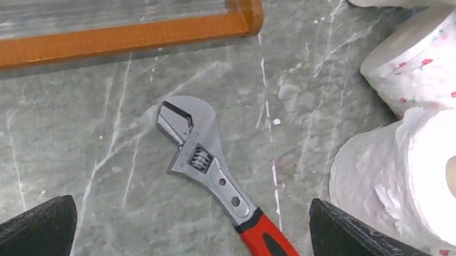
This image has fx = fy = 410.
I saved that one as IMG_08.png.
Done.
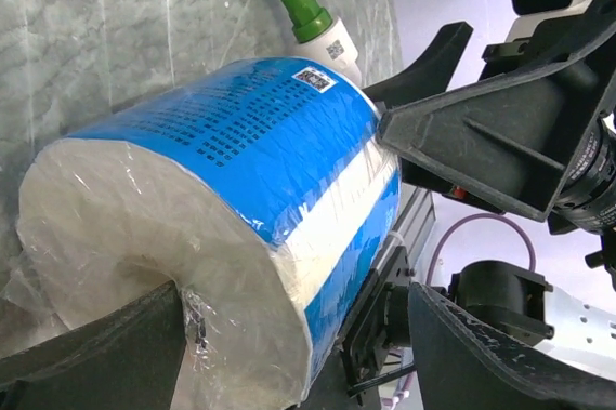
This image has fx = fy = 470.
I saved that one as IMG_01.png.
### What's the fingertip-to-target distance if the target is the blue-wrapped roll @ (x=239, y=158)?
47 millimetres

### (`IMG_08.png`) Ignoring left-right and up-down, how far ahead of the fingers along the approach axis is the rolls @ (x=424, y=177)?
109 millimetres

